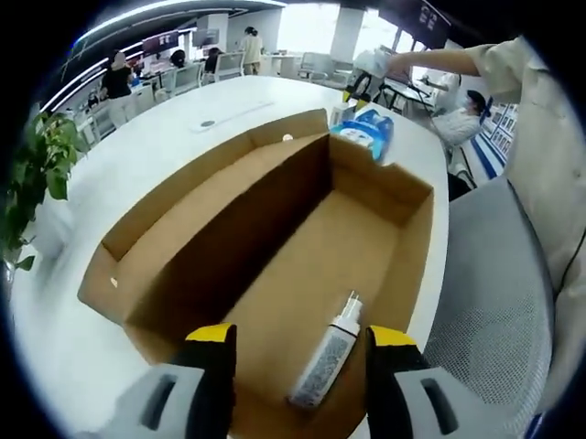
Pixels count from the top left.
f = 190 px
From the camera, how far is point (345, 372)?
roughly 13.4 cm

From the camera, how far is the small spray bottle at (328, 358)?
roughly 13.7 cm

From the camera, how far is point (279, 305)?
roughly 18.5 cm

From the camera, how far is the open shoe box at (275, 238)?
roughly 22.2 cm

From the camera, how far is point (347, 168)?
roughly 24.5 cm

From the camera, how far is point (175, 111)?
roughly 47.0 cm

